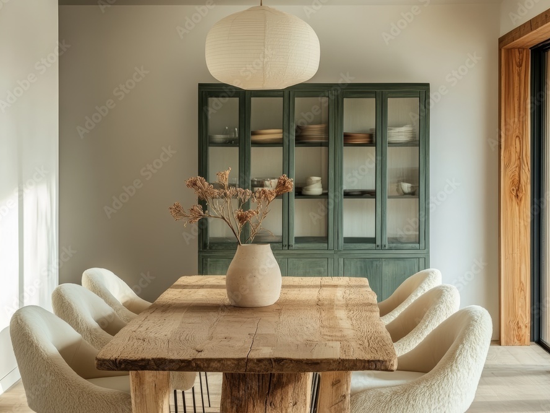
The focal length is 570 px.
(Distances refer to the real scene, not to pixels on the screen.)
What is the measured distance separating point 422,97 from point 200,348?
3026mm

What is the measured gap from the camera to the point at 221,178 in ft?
7.47

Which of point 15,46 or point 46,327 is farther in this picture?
point 15,46

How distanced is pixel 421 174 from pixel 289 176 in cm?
96

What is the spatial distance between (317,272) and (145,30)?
2366 mm

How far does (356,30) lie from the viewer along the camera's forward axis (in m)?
4.55

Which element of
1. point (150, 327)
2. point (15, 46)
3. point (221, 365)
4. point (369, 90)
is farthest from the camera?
point (369, 90)

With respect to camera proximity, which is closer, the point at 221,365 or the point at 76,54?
the point at 221,365

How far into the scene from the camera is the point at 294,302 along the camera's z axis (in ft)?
8.06

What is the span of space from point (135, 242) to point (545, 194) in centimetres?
321

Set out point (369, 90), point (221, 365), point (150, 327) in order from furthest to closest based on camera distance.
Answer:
1. point (369, 90)
2. point (150, 327)
3. point (221, 365)

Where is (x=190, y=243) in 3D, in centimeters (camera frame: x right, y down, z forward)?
(-69, 30, 462)

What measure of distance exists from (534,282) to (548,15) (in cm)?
200

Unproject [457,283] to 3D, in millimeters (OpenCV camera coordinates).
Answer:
(1482, 623, 4612)

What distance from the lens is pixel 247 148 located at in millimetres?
4149

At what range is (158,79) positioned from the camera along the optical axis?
15.0 ft

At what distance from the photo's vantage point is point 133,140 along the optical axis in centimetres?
458

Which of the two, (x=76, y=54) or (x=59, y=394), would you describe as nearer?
(x=59, y=394)

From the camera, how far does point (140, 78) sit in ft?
15.0

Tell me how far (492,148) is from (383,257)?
4.35 feet

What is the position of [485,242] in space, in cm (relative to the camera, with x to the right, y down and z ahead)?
(170, 29, 460)

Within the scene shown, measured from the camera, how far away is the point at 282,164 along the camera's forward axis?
165 inches

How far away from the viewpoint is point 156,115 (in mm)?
4579
